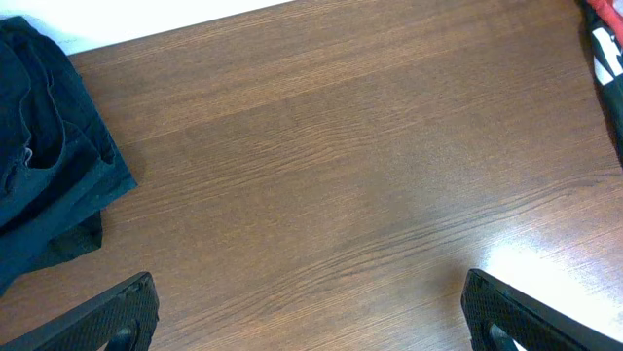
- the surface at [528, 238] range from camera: 0.471 m
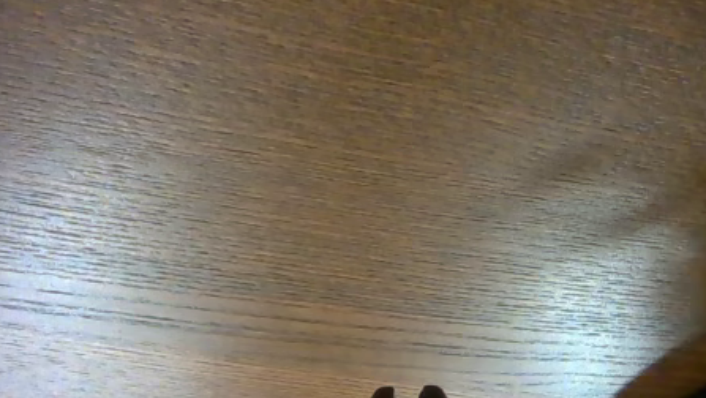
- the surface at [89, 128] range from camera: 0.164 m
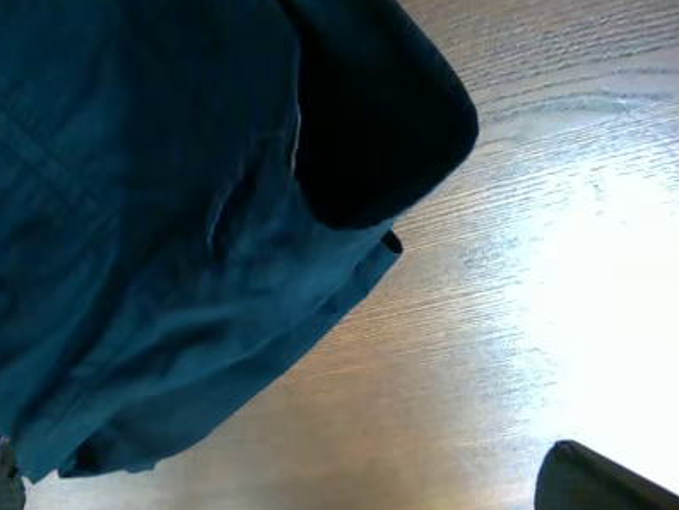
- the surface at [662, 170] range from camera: 0.267 m
